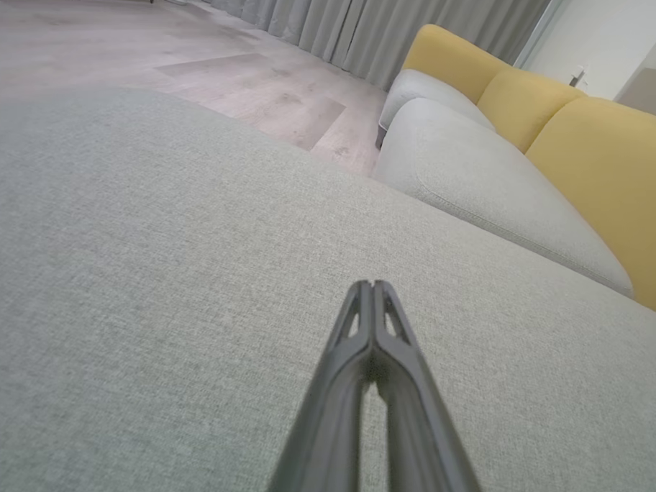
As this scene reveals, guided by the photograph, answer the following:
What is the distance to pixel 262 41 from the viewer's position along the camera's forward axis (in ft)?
9.74

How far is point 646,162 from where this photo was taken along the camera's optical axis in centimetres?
81.2

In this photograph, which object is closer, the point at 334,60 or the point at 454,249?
the point at 454,249

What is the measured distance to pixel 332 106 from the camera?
2164 mm

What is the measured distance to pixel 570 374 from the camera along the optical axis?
9.53 inches

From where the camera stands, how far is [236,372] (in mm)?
169

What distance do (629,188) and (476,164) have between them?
0.46m

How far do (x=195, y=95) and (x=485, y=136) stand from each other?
1124 millimetres

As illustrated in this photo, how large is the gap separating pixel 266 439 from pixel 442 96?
1937 millimetres

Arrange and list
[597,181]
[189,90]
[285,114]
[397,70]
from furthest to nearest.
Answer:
[397,70] > [285,114] > [189,90] > [597,181]

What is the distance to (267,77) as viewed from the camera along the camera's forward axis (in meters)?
2.11

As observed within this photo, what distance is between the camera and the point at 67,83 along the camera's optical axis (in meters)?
1.16

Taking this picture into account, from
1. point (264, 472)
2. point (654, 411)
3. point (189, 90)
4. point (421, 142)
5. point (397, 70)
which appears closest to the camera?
point (264, 472)

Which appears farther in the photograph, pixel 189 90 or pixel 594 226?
pixel 189 90

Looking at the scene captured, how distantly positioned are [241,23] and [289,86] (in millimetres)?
1596

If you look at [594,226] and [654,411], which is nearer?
[654,411]

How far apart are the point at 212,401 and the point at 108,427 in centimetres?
3.8

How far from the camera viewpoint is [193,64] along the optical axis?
1.77 meters

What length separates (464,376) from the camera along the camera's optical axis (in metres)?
0.21

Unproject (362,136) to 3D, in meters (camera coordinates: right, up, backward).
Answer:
(0.192, 0.594, -1.915)

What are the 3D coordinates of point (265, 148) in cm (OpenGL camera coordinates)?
(-6.6, 10.5, -39.2)

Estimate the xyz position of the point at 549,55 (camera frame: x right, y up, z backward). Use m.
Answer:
(1.604, 1.391, -2.392)

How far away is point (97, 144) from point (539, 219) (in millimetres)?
702
